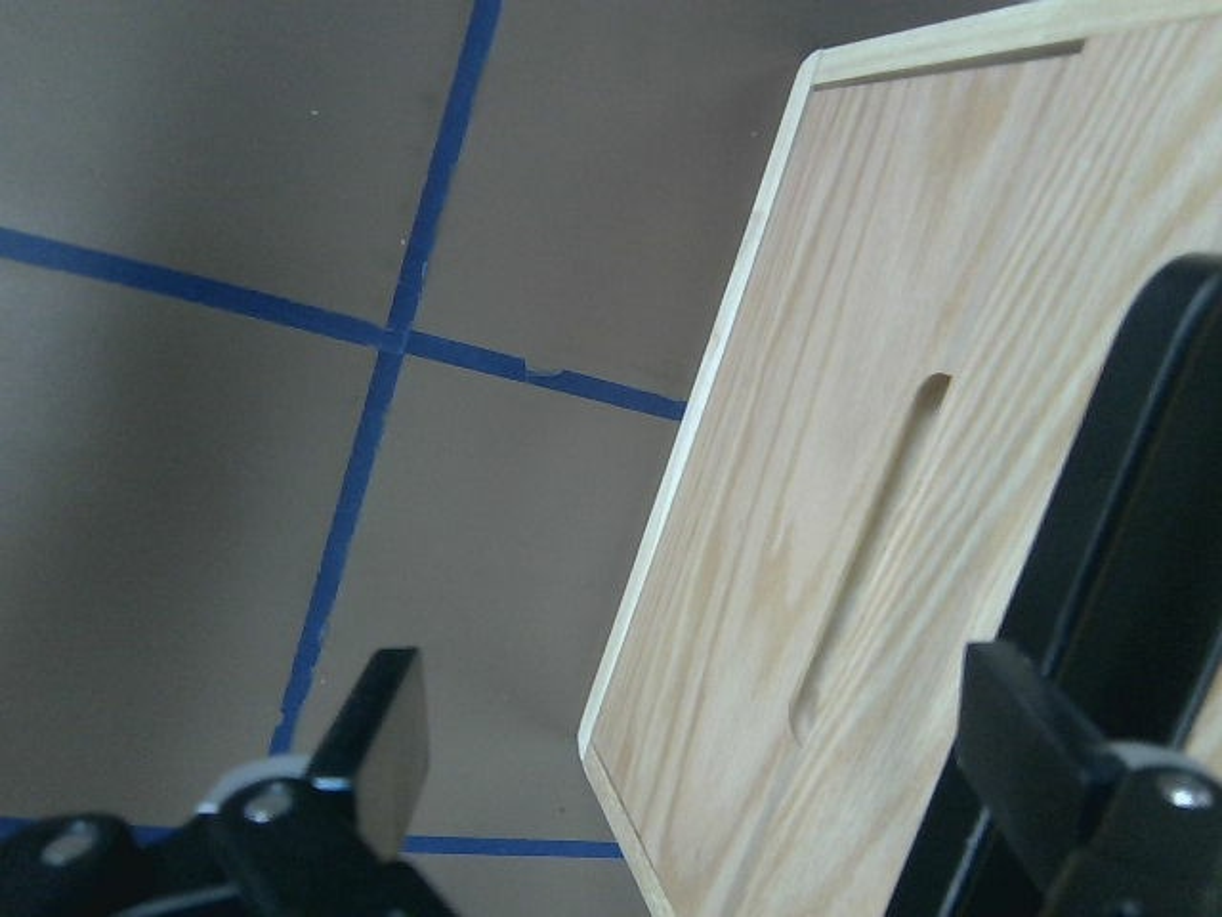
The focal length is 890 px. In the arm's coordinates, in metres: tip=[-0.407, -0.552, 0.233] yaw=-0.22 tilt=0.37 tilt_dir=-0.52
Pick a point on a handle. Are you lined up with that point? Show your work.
Handle: pixel (1127, 574)
Where the gripper would land: (468, 389)
Offset right in the picture ≈ 0.070 m
Offset up in the picture ≈ 0.019 m (measured in the arm's xy plane; from this camera angle, the point appears below the landing spot)
Picture right, in the arm's axes = (cos(yaw), sin(yaw)) = (cos(-0.22), sin(-0.22)) = (0.976, -0.218)
Picture up, in the arm's axes = (-sin(yaw), cos(yaw)) = (0.218, 0.976)
Move = offset right × picture right + offset up × picture up = 0.070 × (0.976, -0.218) + 0.019 × (0.218, 0.976) = (0.072, 0.003) m
New position = tip + move = (-0.407, -0.552) + (0.072, 0.003) = (-0.335, -0.549) m
Distance to move = √(0.072² + 0.003²) = 0.072 m
Lined up (within 0.02 m)? 0.072 ≥ 0.02, so no
